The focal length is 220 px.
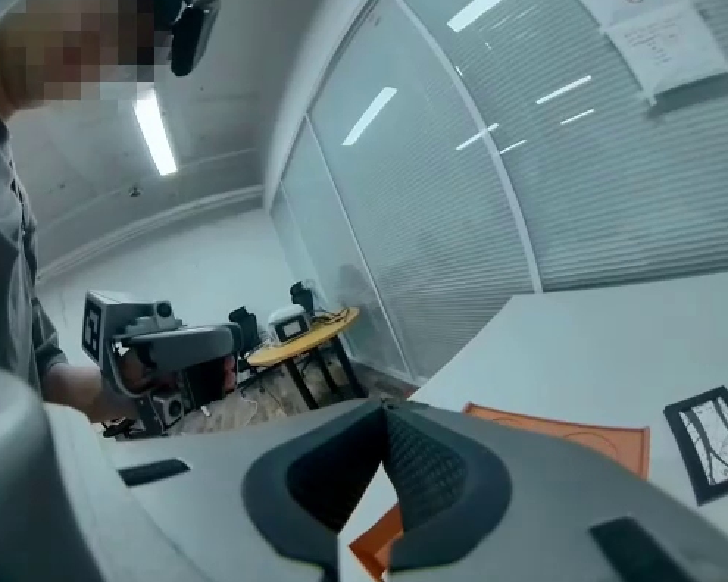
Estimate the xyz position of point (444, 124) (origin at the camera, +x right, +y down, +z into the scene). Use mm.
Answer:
(316, -678, 738)

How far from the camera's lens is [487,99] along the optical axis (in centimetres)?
56.4

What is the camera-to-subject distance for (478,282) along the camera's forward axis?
3.024 feet

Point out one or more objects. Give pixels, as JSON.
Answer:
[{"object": "card", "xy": [715, 443]}, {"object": "box", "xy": [572, 434]}]

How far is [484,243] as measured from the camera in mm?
825

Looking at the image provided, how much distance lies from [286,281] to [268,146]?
200.3cm

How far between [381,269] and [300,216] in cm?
133.2

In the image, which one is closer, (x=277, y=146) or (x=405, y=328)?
(x=405, y=328)

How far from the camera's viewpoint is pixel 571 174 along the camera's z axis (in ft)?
1.542

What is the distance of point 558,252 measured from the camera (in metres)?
0.597

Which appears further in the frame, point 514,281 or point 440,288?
point 440,288

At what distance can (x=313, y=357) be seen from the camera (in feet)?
6.757

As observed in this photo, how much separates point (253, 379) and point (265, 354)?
2157 millimetres

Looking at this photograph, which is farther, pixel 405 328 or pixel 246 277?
pixel 246 277

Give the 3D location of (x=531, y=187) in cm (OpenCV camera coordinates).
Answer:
(56.0, -35.3, 59.1)

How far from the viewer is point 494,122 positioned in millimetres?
588

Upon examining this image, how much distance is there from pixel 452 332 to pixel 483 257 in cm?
49.7

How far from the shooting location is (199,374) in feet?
0.567
